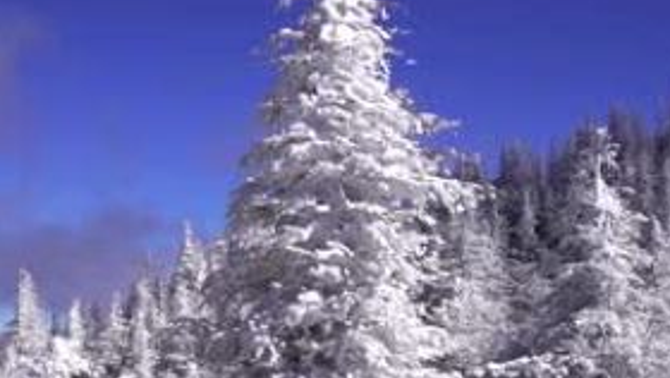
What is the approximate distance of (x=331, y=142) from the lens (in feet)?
41.7

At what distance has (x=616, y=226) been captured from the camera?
100 ft

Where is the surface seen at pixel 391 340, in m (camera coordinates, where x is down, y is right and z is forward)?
(1.81, 0.65, 12.51)

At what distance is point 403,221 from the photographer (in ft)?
43.4

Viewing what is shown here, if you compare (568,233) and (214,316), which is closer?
(214,316)

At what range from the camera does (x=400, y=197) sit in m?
13.1

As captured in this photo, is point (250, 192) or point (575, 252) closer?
point (250, 192)

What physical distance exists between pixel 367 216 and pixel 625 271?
1852cm

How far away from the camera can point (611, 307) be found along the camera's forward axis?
1155 inches

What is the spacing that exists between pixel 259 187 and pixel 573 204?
19507 mm

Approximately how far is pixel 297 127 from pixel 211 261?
2.02 m

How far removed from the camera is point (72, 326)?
6723cm

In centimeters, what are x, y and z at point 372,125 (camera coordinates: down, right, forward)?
(-76, 42, 1298)

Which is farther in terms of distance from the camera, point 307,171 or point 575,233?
point 575,233

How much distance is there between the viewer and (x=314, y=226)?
40.9ft

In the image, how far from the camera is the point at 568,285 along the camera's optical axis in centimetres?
2991

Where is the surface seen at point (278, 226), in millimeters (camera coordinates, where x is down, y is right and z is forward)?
(456, -702, 12813)

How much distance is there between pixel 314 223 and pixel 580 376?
18.7 meters

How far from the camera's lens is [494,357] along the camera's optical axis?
119 ft

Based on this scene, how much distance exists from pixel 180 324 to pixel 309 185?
8.66 feet

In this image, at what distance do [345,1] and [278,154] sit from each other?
2.19m
